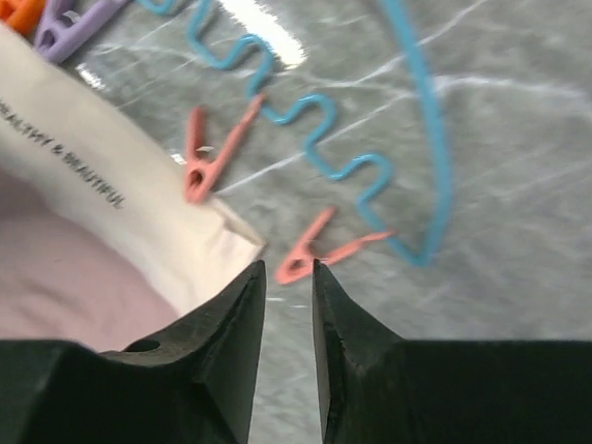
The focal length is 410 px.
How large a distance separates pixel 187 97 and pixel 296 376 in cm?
20.3

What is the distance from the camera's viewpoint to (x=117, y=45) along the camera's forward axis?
0.252m

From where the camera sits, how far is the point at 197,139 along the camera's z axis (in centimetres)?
25.5

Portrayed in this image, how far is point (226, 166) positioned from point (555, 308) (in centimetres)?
23.5

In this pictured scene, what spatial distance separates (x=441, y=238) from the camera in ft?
0.853

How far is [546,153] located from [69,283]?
32.7 centimetres

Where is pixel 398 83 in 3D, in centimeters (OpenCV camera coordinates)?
(6.2, -8.3, 24.2)

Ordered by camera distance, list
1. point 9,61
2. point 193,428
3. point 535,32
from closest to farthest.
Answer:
point 193,428 → point 535,32 → point 9,61

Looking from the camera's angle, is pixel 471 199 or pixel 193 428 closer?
pixel 193 428

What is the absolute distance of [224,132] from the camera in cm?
25.8

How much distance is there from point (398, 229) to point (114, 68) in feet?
0.678

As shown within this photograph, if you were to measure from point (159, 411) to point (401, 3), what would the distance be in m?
0.246

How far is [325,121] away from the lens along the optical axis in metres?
0.250

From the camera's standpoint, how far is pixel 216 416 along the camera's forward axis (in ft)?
0.253

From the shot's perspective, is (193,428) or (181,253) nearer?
(193,428)

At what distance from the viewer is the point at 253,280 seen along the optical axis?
12.4cm

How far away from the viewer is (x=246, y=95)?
9.90 inches

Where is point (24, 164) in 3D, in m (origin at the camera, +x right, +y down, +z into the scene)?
(-0.181, -0.039, 0.271)

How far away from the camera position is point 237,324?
9.6 cm

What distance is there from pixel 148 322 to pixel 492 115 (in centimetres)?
26.4

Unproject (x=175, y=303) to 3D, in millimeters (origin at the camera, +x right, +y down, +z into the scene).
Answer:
(-83, 56, 281)

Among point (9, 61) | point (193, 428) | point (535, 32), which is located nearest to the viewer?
point (193, 428)

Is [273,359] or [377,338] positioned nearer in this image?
[377,338]
